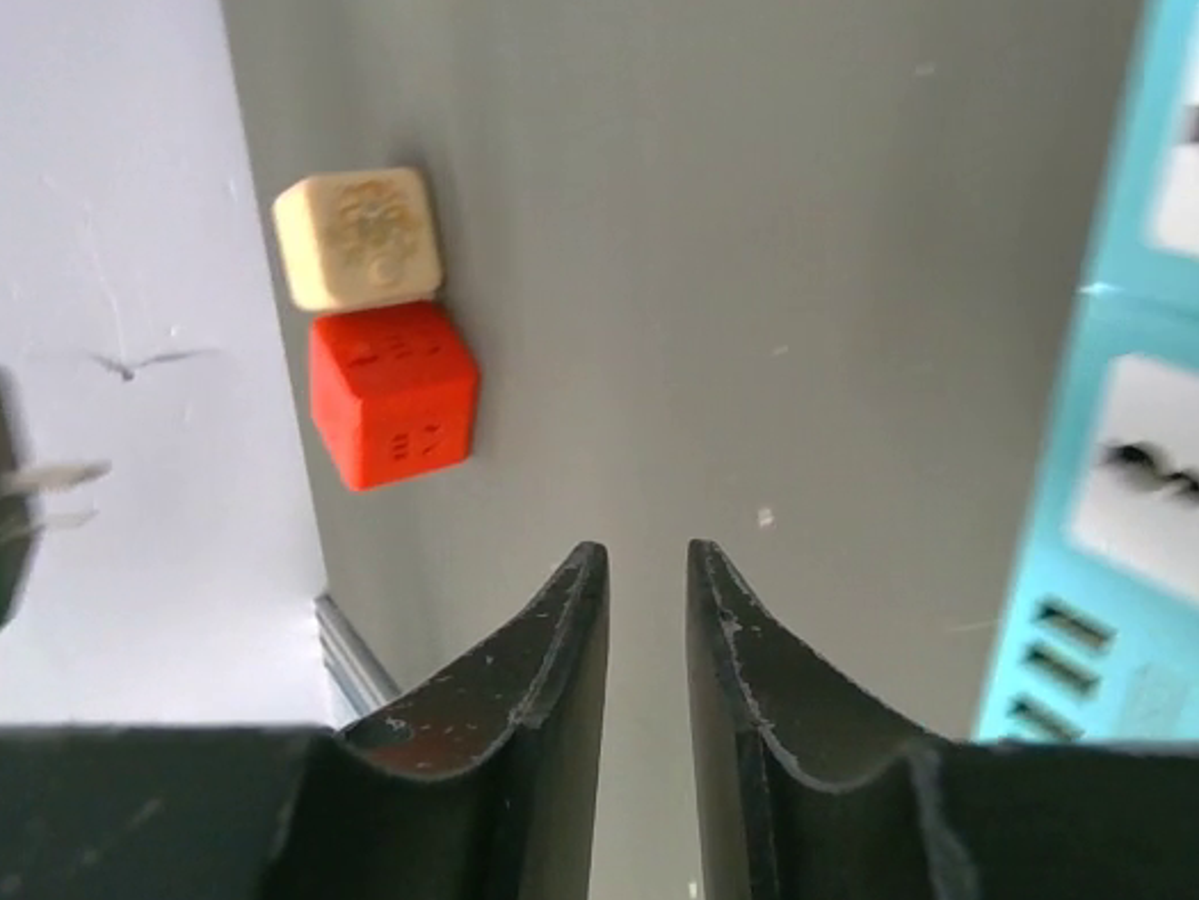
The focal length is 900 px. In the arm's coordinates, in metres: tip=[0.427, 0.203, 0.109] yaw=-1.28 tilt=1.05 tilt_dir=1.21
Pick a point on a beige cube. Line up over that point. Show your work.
Beige cube: pixel (357, 231)
Going straight down, the gripper lands at: (968, 456)
Error right in the picture ≈ -0.288 m
Error up in the picture ≈ 0.027 m
Picture right, in the arm's axes = (cos(yaw), sin(yaw)) = (cos(-1.28), sin(-1.28)) = (0.287, -0.958)
Picture up, in the arm's axes = (-sin(yaw), cos(yaw)) = (0.958, 0.287)
Move = error right * picture right + error up * picture up = -0.288 * (0.287, -0.958) + 0.027 * (0.958, 0.287) = (-0.057, 0.284) m
New position = tip + move = (0.427, 0.203) + (-0.057, 0.284) = (0.370, 0.487) m
Length of the move = sqrt((-0.057)^2 + 0.284^2) = 0.290 m
Lined up already (within 0.02 m)? 0.290 >= 0.02, so no
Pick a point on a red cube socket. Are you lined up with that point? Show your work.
Red cube socket: pixel (391, 371)
Going straight down, the gripper lands at: (968, 456)
Error right in the picture ≈ -0.268 m
Error up in the picture ≈ -0.031 m (measured in the arm's xy plane; from this camera angle, the point appears above the landing spot)
Picture right, in the arm's axes = (cos(yaw), sin(yaw)) = (cos(-1.28), sin(-1.28)) = (0.287, -0.958)
Picture up, in the arm's axes = (-sin(yaw), cos(yaw)) = (0.958, 0.287)
Move = error right * picture right + error up * picture up = -0.268 * (0.287, -0.958) + (-0.031) * (0.958, 0.287) = (-0.107, 0.248) m
New position = tip + move = (0.427, 0.203) + (-0.107, 0.248) = (0.320, 0.451) m
Length of the move = sqrt((-0.107)^2 + 0.248^2) = 0.270 m
Lined up (within 0.02 m)? 0.270 >= 0.02, so no
